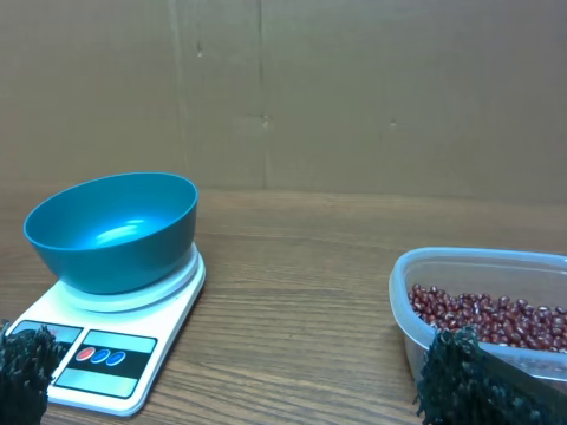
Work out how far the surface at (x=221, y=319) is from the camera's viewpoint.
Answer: 36.7 cm
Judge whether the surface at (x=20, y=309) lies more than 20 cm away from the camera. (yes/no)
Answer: Yes
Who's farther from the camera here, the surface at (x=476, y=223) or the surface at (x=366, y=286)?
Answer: The surface at (x=476, y=223)
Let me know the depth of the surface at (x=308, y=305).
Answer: 38.5 cm
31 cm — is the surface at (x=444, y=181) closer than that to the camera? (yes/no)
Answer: No
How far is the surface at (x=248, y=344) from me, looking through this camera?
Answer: 33.9 cm
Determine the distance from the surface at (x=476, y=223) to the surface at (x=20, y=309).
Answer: 55.9 cm
